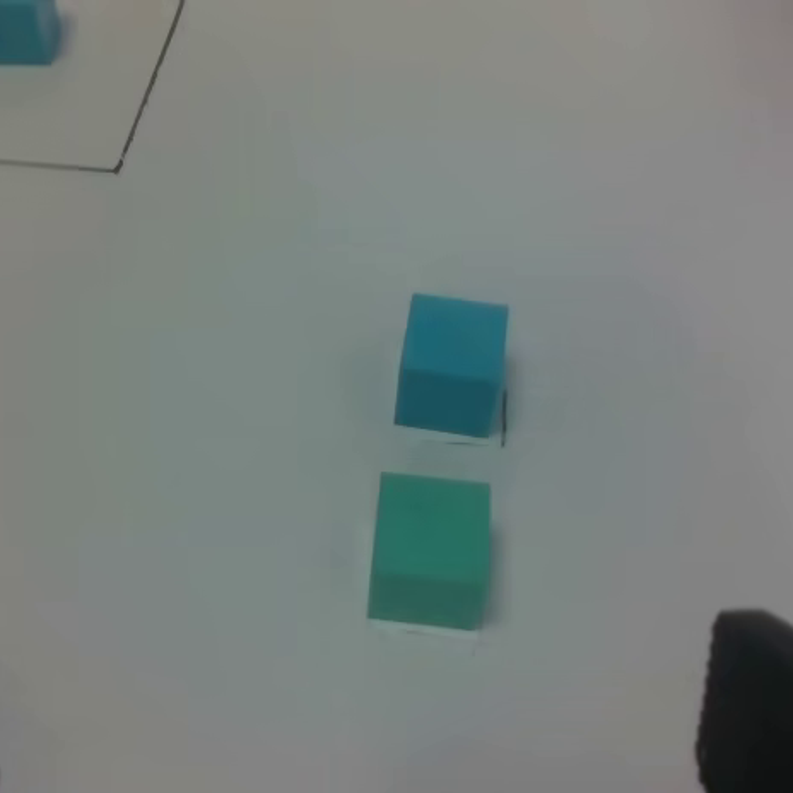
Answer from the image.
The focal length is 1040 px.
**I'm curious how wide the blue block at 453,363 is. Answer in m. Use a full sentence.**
The blue block at 453,363 is approximately 0.040 m in width.

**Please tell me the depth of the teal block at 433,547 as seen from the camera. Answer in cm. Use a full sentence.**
Measured from the camera, the teal block at 433,547 is 36.1 cm away.

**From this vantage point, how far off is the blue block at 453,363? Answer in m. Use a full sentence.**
In camera coordinates, the blue block at 453,363 has a depth of 0.412 m.

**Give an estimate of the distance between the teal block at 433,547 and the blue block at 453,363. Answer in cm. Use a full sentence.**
The estimated distance from the blue block at 453,363 to the teal block at 433,547 is 8.5 cm.

